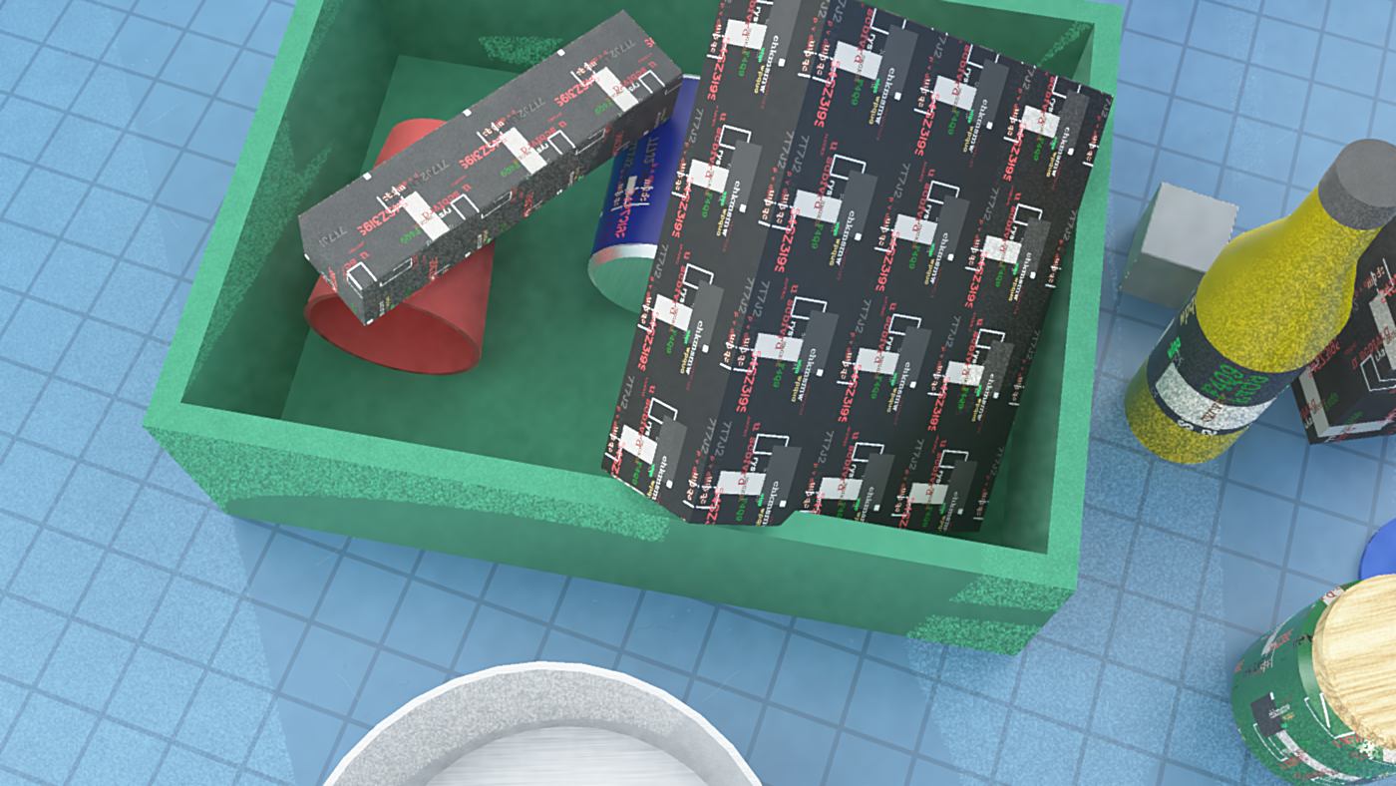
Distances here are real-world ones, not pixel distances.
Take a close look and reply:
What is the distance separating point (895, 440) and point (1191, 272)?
21.7 centimetres

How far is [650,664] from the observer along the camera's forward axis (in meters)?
0.69

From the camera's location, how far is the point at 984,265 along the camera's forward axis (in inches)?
24.40

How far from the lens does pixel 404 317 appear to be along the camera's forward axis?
75.2cm

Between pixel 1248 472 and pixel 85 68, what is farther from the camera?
pixel 85 68

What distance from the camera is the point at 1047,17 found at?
0.70 m

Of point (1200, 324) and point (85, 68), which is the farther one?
point (85, 68)

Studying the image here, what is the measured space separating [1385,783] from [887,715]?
23.5 cm

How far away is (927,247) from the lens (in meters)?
0.59

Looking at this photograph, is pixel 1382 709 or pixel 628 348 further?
pixel 628 348

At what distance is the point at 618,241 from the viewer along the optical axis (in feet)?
2.30

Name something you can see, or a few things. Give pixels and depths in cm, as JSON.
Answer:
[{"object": "bottle", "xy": [1261, 312], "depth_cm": 59.7}, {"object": "box", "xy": [489, 167], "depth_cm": 65.0}]

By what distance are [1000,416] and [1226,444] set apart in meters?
0.14

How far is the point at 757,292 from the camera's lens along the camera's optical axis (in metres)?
0.55

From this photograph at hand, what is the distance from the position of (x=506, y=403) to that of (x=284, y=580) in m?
0.14

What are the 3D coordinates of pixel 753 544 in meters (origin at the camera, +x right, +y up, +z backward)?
(0.024, -0.064, -0.604)

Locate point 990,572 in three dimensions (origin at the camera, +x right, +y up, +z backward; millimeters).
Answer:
(120, -74, -585)

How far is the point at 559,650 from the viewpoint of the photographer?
2.271ft
